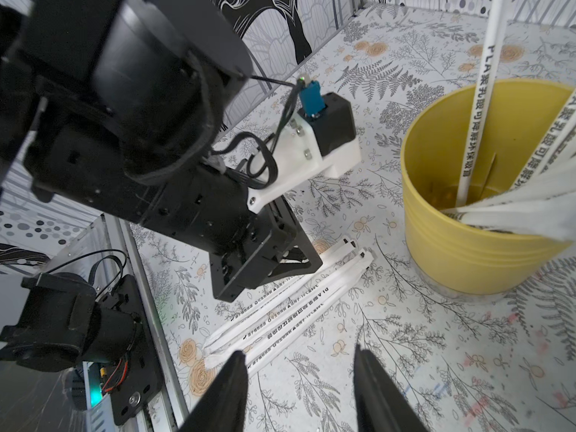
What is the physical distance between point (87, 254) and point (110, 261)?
75 millimetres

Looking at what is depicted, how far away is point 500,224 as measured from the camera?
0.14 meters

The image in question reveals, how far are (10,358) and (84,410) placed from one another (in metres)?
0.15

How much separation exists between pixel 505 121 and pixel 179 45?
0.728 ft

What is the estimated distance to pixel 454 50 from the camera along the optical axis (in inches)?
16.29

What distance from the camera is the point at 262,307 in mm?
330

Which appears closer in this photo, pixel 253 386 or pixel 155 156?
pixel 155 156

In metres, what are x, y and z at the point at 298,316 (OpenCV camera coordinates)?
(0.014, 0.113, 0.303)

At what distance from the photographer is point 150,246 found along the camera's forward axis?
0.47 meters

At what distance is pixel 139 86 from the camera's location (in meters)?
0.10

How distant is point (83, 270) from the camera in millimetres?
515

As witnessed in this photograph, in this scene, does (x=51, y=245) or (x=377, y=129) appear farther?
(x=51, y=245)

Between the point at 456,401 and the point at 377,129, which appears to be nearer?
the point at 456,401

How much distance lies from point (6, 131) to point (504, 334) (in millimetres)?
357

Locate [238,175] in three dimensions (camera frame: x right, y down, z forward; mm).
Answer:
(-33, -25, 174)

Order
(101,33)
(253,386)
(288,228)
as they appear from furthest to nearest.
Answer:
(253,386) → (288,228) → (101,33)

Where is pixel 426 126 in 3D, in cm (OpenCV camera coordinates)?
(10.6, -6.3, 18.8)

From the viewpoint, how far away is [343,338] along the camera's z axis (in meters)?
0.28

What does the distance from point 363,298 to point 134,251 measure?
42.0 cm

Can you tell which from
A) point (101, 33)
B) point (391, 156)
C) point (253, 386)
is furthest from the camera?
point (391, 156)

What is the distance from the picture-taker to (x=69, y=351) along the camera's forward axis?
0.29m

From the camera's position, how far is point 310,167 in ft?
0.57

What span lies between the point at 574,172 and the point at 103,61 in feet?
0.78
